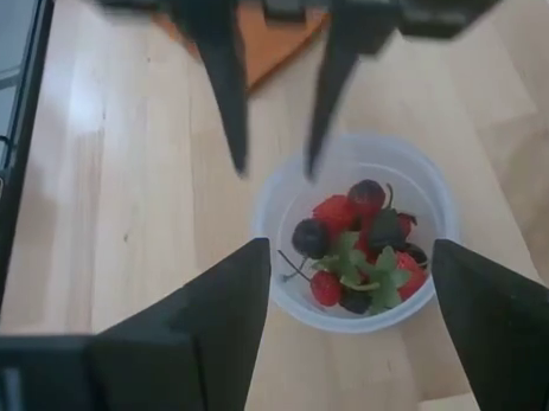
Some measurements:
Along the gripper's pointing direction, would the tupperware @ 350,232 lie beyond a 5.9 cm advance? Return JSON. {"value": true}
Determine whether the gripper is lined up with the tupperware @ 350,232 to a tolerance of 2.4 cm. Return JSON. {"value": false}
